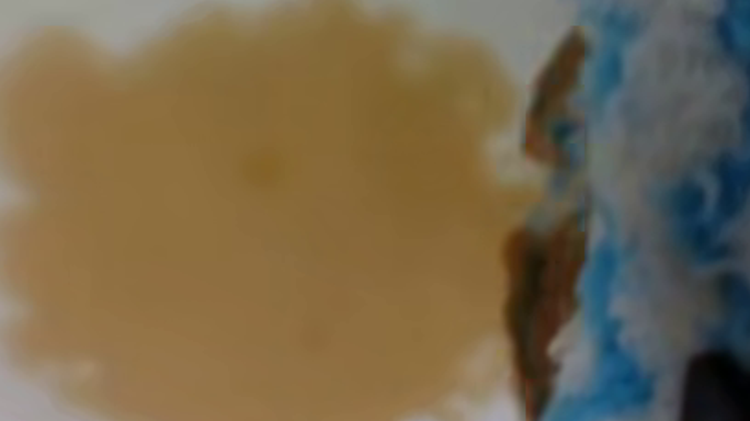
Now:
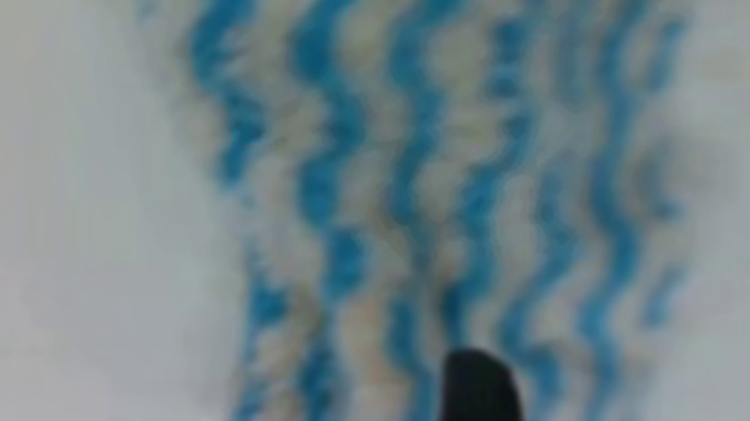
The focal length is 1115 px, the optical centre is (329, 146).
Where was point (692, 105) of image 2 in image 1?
out of view
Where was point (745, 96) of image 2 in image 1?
out of view
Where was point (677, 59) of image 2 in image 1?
out of view
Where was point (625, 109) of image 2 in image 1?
out of view
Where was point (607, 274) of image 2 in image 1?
out of view
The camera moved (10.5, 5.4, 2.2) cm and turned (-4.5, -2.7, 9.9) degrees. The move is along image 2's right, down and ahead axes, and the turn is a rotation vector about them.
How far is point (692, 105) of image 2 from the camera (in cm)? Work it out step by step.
In image 1: out of view, so can't triangulate
Depth by eye ~ 20.2 cm
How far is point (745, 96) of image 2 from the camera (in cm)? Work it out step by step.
In image 1: out of view, so can't triangulate
Depth by eye ~ 20.2 cm
